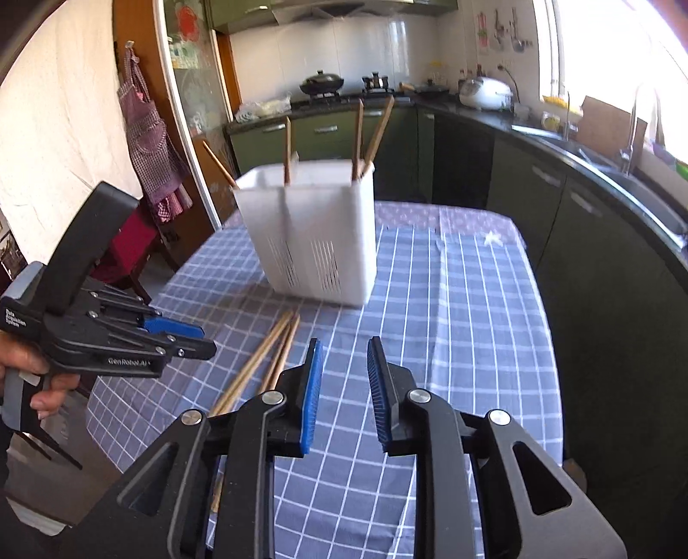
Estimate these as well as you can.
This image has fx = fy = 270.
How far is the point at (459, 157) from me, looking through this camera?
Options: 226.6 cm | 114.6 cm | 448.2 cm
114.6 cm
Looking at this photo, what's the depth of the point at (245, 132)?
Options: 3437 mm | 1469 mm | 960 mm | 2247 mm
1469 mm
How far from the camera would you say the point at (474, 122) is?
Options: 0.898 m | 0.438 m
0.898 m
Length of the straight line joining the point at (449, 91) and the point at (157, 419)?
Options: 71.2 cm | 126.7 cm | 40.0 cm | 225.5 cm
225.5 cm
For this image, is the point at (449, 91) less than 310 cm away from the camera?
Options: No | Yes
Yes
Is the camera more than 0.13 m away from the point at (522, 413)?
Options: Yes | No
Yes
